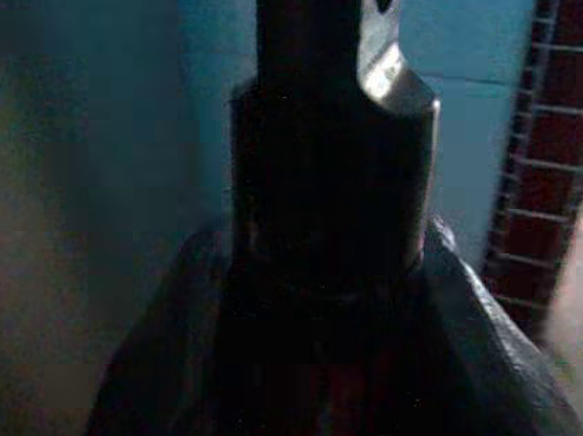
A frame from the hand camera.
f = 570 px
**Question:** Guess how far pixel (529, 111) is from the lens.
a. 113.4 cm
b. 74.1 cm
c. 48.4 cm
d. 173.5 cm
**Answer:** c. 48.4 cm

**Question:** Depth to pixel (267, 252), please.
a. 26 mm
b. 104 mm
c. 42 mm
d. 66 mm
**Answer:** d. 66 mm

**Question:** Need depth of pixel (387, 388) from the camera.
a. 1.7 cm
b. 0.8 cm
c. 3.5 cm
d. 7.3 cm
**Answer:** d. 7.3 cm

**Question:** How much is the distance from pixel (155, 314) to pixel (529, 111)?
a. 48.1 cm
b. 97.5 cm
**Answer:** a. 48.1 cm

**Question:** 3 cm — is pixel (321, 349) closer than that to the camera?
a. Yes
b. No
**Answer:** b. No

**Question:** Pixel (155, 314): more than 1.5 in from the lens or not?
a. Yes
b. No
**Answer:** a. Yes

